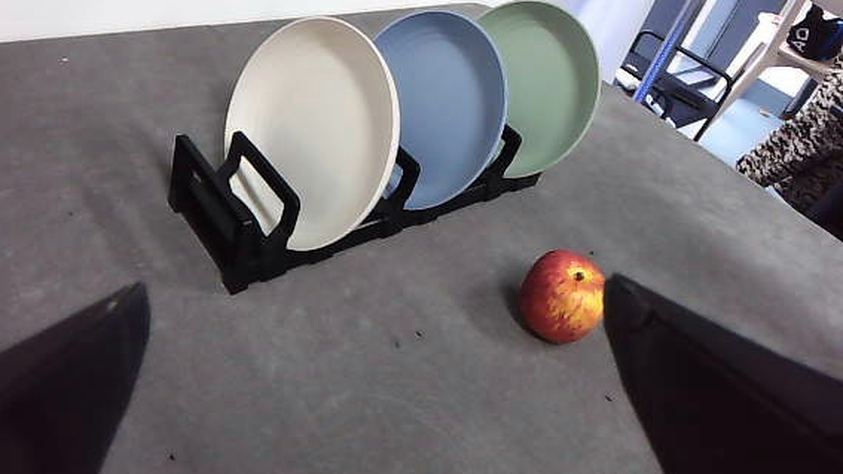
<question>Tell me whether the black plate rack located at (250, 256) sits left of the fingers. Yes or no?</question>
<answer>yes</answer>
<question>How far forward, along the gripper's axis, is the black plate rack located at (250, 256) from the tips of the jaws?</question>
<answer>That'd be 374 millimeters.</answer>
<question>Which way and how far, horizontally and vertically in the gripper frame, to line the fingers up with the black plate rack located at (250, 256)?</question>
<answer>It's 104 millimeters left and 191 millimeters down in the gripper's frame.</answer>
